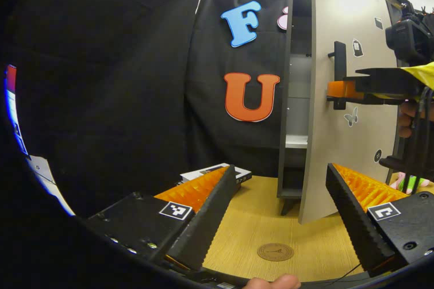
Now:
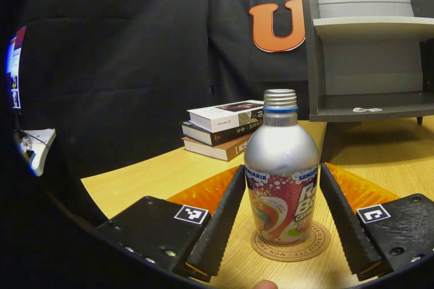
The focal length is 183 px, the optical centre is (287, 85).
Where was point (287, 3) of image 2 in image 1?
[260, 76]
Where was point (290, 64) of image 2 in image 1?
[257, 133]
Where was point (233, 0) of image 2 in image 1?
[210, 59]
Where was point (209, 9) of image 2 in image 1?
[187, 64]
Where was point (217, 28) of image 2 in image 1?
[192, 85]
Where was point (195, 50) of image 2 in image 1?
[171, 105]
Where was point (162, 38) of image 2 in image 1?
[144, 93]
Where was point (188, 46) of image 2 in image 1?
[166, 101]
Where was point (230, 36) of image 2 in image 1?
[204, 96]
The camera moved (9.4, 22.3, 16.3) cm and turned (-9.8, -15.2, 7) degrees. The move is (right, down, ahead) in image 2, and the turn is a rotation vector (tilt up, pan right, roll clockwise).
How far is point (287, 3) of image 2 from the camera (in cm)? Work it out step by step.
In image 1: (260, 76)
Lens distortion: too large to triangulate
Depth by eye ≈ 78.7 cm
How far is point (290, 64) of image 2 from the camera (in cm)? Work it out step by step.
In image 1: (257, 133)
Lens distortion: too large to triangulate
Depth by eye ≈ 80.1 cm
